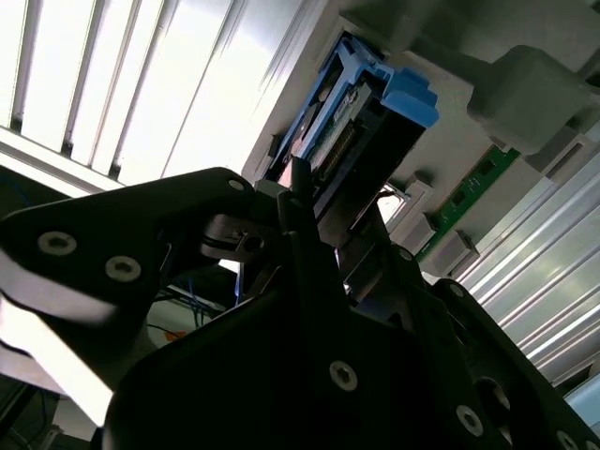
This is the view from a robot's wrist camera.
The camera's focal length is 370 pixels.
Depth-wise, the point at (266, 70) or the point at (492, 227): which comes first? Closer: the point at (266, 70)
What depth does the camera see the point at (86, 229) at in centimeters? Somewhere near 7.3 cm.
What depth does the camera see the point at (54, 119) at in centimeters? Estimated at 28.6 cm.
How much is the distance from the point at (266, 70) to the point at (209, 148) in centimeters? They're about 7.5 cm apart.
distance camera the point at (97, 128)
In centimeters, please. It's 28.8 cm away.
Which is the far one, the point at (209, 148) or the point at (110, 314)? The point at (209, 148), it's more distant.
